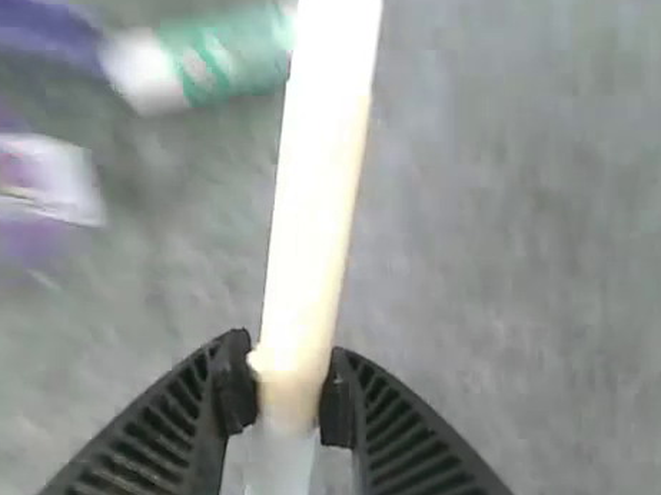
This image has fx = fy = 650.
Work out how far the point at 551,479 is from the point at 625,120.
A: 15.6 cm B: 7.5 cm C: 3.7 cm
A
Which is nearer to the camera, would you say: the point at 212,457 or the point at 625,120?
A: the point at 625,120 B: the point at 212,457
B
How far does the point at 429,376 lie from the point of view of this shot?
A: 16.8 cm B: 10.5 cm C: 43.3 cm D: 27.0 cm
D
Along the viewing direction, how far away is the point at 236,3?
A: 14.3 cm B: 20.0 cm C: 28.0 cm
C
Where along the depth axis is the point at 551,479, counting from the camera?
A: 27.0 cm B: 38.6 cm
A
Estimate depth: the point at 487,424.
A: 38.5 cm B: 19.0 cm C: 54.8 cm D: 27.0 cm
D
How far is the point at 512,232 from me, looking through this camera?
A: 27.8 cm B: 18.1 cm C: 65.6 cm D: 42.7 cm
A
